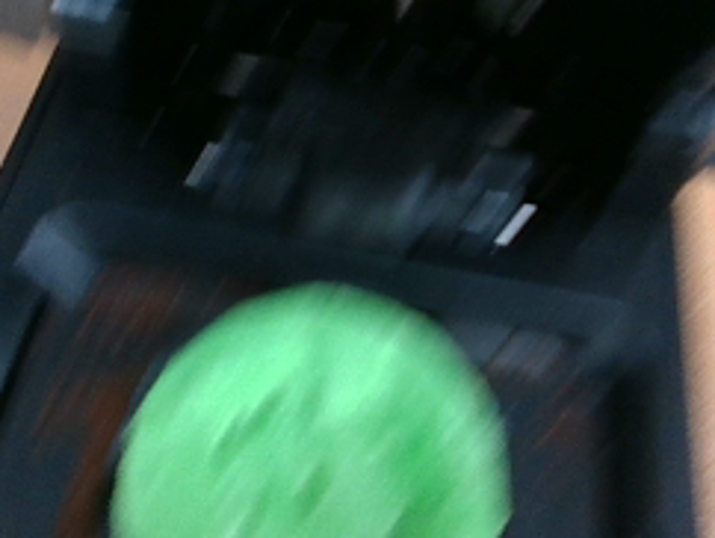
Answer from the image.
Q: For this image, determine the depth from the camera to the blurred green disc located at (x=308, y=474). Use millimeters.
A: Depth: 136 mm.
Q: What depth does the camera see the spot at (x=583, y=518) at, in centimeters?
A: The depth is 14 cm.
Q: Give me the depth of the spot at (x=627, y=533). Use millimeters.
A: Around 139 mm.
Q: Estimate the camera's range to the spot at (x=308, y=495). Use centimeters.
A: Roughly 13 cm from the viewpoint.
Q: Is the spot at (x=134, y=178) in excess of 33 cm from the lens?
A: No
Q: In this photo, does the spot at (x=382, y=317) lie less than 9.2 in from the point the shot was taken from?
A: Yes
